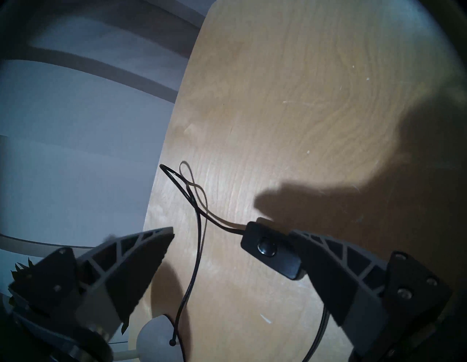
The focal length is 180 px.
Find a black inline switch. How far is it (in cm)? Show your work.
Position in the image: (271, 249)
Edge pixels: (265, 264), (283, 234)
Size in pixels = sqrt((283 - 265)^2 + (264 - 234)^2) = 35 px
Real size: about 2.7 cm
Depth = focal length * real size / size in pixels = 180 * 2.7 / 35 = 13.9 cm
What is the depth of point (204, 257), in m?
0.23
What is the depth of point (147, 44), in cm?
131.6
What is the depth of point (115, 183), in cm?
136.4
